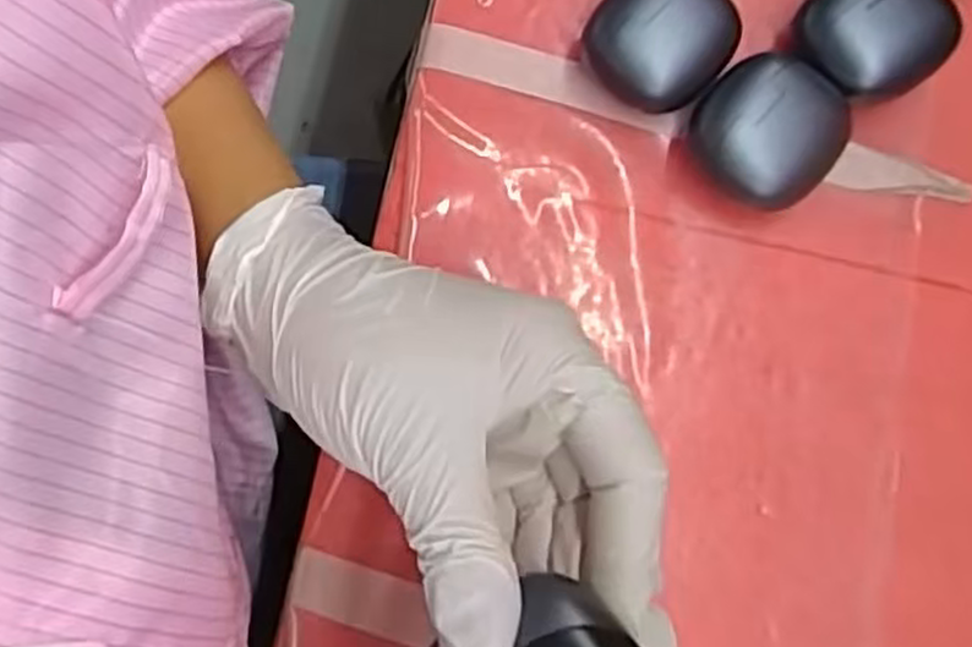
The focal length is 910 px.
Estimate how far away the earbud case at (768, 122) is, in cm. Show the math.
Endpoints: (821, 74), (718, 189)
True size ≈ 5.7 cm
Size in pixels = √((821 − 718)² + (189 − 74)²) = 154 px
Depth = focal length × true size ÷ size in pixels = 910 × 5.7 ÷ 154 = 33.7 cm
